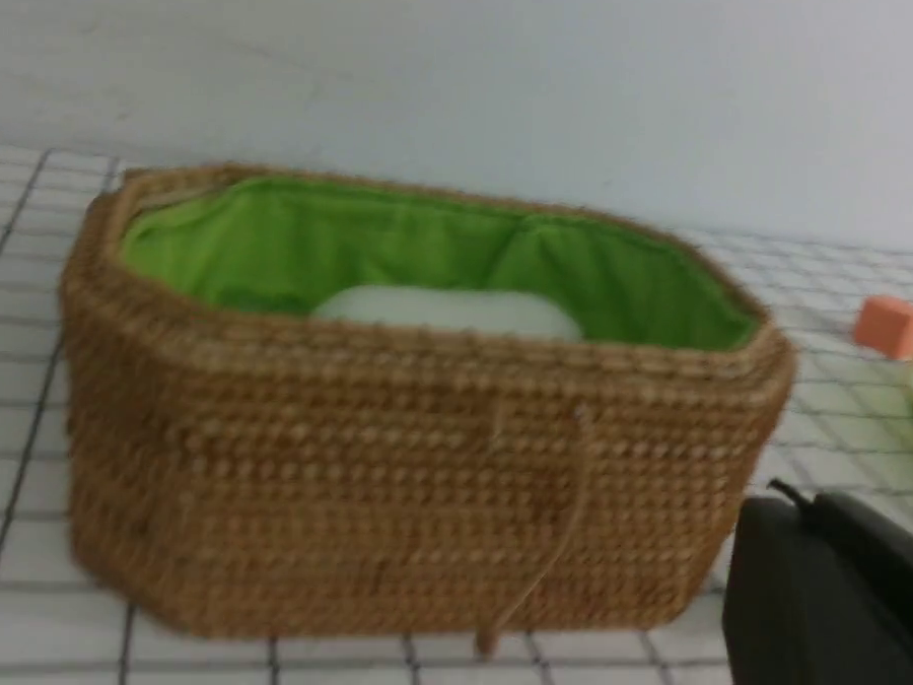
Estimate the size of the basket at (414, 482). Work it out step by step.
True size ~ 23.4 cm
Edge pixels: (70, 385), (759, 454)
Apparent size = sqrt((759 - 70)**2 + (454 - 385)**2) = 692 px
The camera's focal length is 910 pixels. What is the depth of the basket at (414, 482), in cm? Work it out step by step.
Distance = focal length * true size / apparent size = 910 * 23.4 / 692 = 30.8 cm
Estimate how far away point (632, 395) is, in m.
0.29
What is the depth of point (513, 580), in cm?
31.5
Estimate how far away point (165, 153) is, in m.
0.75
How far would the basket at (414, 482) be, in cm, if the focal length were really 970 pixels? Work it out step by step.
Distance = focal length * true size / apparent size = 970 * 23.4 / 692 = 32.8 cm
